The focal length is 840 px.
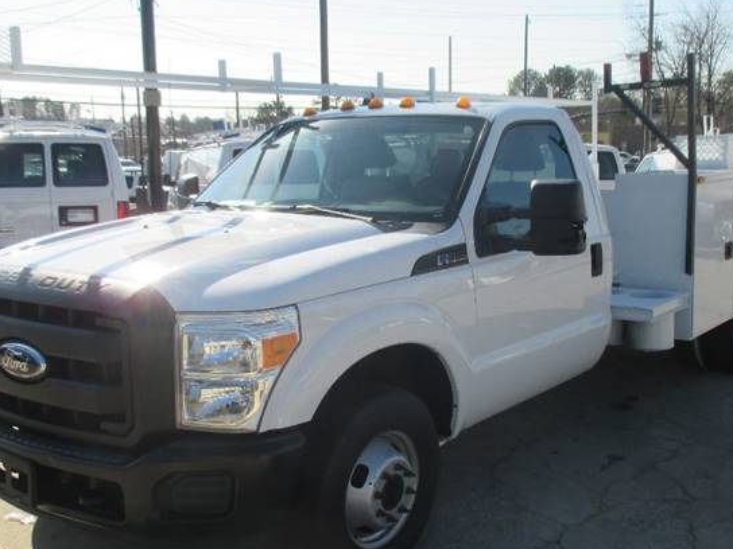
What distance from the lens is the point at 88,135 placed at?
12.1m

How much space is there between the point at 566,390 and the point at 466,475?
197 cm

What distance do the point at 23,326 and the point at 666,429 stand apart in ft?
13.4

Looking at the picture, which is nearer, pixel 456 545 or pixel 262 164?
pixel 456 545

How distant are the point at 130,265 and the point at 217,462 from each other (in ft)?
2.80

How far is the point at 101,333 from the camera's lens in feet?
9.82

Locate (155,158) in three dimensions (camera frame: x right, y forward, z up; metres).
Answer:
(-2.90, 11.82, 1.60)

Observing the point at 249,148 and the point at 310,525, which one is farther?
the point at 249,148

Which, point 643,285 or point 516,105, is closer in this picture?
point 516,105

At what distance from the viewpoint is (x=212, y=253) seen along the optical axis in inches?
132

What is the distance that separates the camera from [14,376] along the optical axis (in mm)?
3267

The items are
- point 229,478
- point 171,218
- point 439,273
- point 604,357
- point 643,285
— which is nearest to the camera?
point 229,478

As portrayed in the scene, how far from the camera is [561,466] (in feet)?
16.1

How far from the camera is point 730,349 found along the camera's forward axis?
6.49 m

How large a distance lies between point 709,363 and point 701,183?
75.4 inches

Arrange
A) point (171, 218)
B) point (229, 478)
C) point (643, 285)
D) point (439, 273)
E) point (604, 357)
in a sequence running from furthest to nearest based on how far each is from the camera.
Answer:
point (604, 357) → point (643, 285) → point (171, 218) → point (439, 273) → point (229, 478)

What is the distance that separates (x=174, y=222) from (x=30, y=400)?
126 cm

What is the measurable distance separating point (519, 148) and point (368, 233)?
1.17m

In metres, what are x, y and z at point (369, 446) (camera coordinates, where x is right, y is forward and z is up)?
(0.01, 3.43, -0.71)

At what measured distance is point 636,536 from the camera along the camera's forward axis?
13.0 feet

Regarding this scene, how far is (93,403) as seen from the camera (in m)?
3.00

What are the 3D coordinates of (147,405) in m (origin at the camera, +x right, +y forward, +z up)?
(-0.75, 2.92, -0.45)

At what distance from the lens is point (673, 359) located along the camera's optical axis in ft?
23.6
